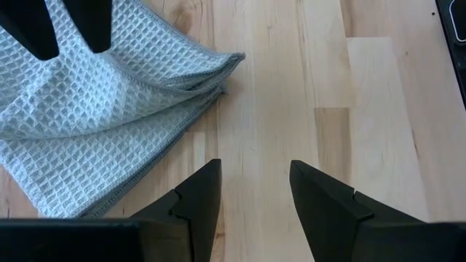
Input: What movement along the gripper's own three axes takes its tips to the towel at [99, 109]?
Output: left: 11.9cm / up: 0.9cm / forward: 8.6cm
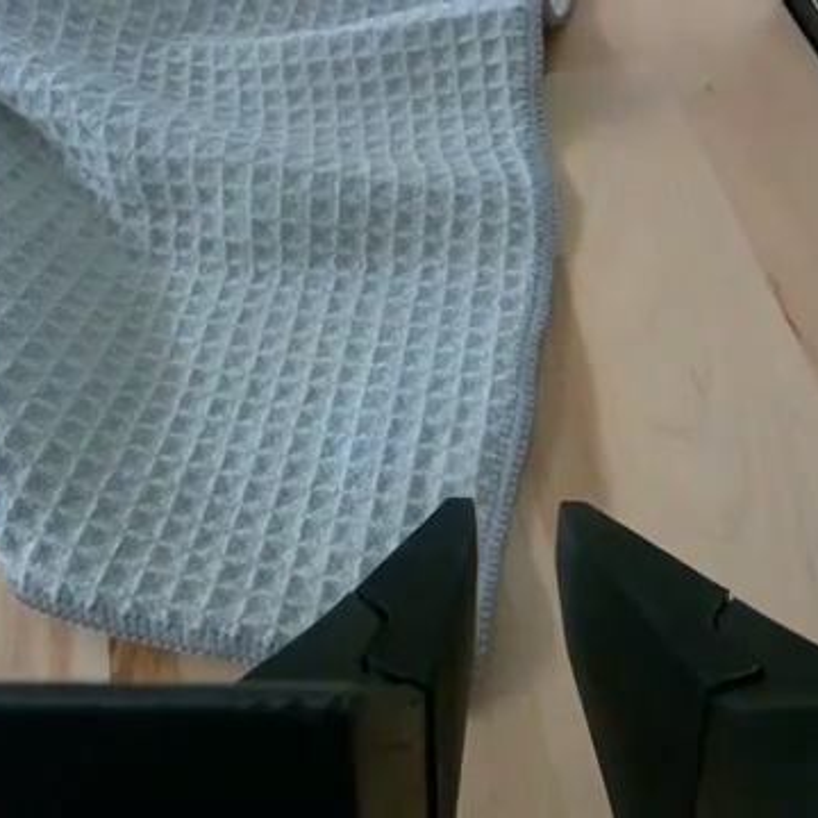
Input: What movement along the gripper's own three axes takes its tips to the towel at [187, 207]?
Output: left: 8.1cm / up: 4.1cm / forward: 10.8cm
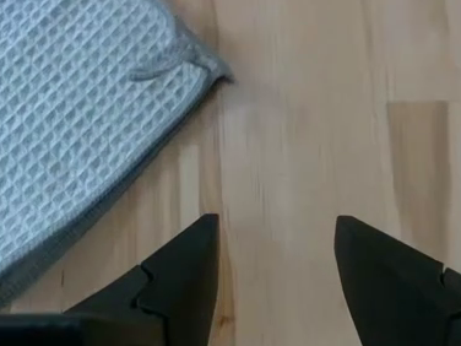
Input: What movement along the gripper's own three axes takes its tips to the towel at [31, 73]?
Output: left: 12.0cm / up: 3.3cm / forward: 11.3cm
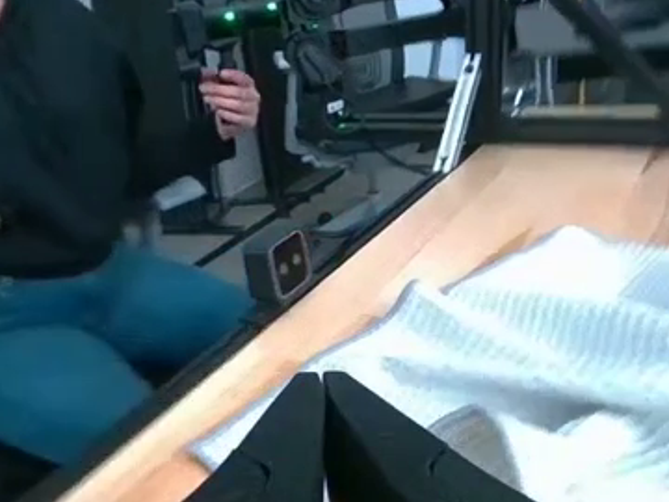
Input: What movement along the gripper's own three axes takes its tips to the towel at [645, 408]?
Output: right: 17.5cm / down: 10.1cm / forward: 16.1cm
